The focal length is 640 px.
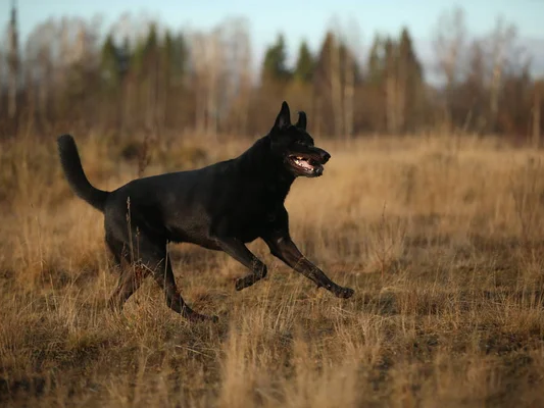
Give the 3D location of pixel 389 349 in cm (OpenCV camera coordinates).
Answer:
(71, 88, 389)

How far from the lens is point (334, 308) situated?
4.65 metres

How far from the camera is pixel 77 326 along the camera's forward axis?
439cm

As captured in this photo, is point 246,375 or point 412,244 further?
point 412,244

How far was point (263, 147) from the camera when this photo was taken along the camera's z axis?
17.0 feet

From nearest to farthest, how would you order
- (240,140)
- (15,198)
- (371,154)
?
1. (15,198)
2. (371,154)
3. (240,140)

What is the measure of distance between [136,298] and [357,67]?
38.6 meters

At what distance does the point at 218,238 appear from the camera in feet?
16.0

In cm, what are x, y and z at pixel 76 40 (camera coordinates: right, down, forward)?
(-1319, -1103, 4291)

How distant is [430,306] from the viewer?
15.5 ft

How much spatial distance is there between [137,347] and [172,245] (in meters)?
3.36

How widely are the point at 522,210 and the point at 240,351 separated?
5134 mm

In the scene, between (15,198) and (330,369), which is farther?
(15,198)

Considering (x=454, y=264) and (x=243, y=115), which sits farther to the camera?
(x=243, y=115)

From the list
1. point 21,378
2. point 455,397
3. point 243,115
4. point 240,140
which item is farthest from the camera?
point 243,115

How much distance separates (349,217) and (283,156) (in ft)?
13.1

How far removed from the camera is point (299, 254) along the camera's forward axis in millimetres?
5016

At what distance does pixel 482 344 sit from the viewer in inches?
155

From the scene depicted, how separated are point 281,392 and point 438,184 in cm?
770

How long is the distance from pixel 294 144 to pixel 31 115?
635 cm

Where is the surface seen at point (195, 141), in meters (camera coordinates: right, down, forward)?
(-2.12, -1.74, 17.72)

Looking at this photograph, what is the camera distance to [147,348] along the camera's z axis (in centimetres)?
398

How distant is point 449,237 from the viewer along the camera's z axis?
7932 millimetres
